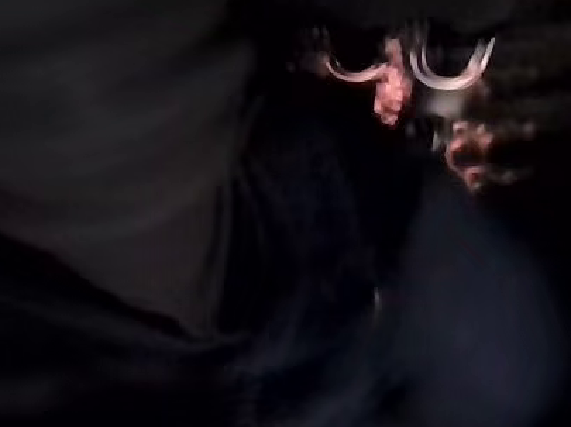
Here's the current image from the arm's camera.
- distance camera to the spot at pixel <219, 50>: 6.6 centimeters.
- farther one between the spot at pixel <10, 59> and the spot at pixel <195, 158>: The spot at pixel <195, 158>.
- the spot at pixel <52, 68> depth (from camera): 5.8 centimeters.
- the spot at pixel <205, 103> depth from viewpoint: 7.2 centimeters.
- distance from camera to the spot at pixel <50, 244>: 8.0 centimeters.
- camera range to the spot at pixel <340, 13>: 7.3 centimeters.
